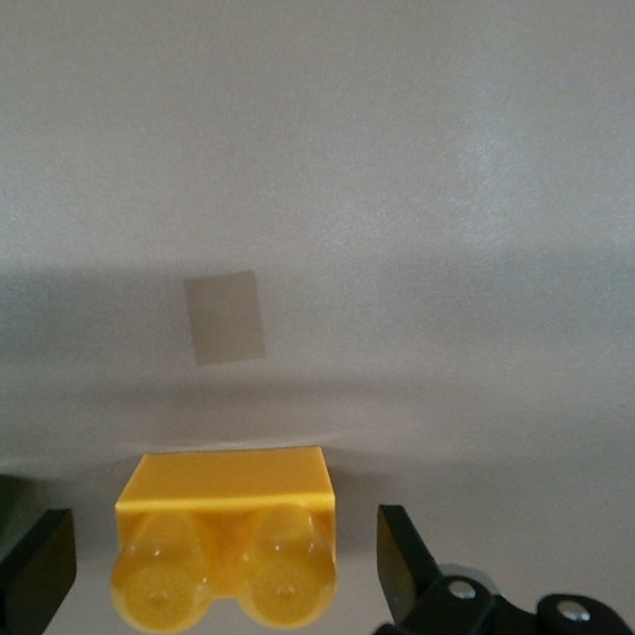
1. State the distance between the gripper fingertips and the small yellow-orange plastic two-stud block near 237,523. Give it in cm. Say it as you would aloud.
two centimetres
